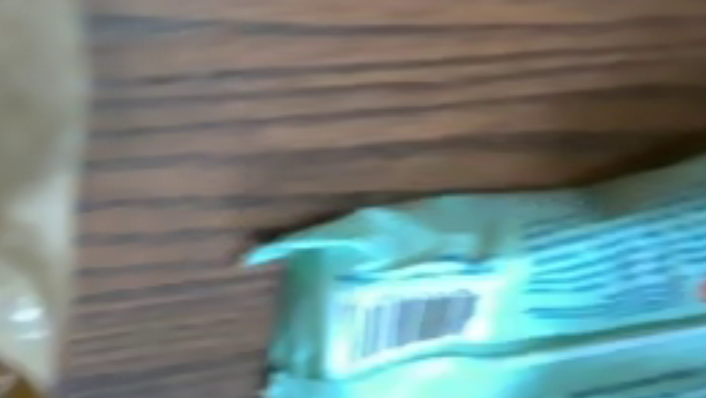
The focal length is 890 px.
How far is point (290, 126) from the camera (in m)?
0.156
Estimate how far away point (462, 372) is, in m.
0.155
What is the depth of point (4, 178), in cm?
13.6
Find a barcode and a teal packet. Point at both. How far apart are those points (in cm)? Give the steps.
Barcode: pixel (391, 323), depth ~ 14.9 cm
Teal packet: pixel (573, 377), depth ~ 16.0 cm
Gap in the image plane ~ 3.6 cm
Depth gap = 16.0 - 14.9 = 1.1 cm
Total distance = sqrt(gap in the image plane**2 + depth gap**2) = sqrt(3.6**2 + 1.1**2) = 3.8 cm
